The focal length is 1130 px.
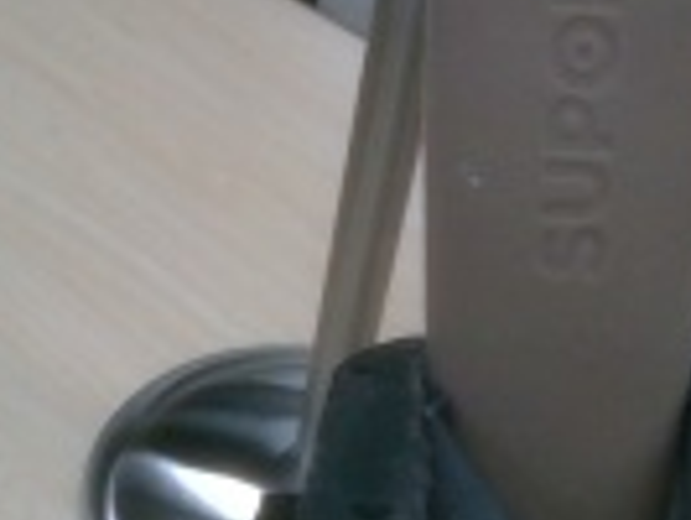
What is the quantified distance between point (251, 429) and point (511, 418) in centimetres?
31.1

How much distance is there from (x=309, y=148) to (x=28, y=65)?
0.476 feet

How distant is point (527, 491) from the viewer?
0.090m

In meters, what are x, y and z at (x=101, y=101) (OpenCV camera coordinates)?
(-0.116, -0.075, 0.565)

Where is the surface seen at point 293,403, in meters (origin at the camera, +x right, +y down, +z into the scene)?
(-0.018, 0.052, 0.406)

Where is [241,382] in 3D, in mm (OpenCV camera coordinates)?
(-37, 45, 412)

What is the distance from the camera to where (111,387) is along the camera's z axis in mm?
411

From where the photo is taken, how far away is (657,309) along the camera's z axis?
0.085 meters

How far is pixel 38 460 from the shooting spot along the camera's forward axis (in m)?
0.378

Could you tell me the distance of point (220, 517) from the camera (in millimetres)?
360

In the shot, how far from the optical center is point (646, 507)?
0.091 metres

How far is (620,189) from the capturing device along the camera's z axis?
82 mm

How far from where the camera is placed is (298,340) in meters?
0.445

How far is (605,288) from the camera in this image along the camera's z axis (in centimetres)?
8.4
